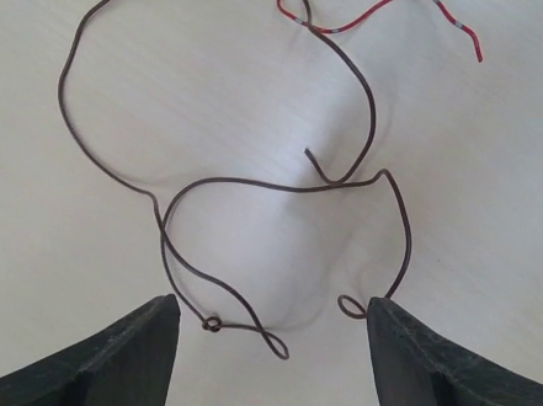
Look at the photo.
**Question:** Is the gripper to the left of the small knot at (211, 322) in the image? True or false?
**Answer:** false

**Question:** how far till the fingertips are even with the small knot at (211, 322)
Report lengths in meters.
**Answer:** 0.045 meters

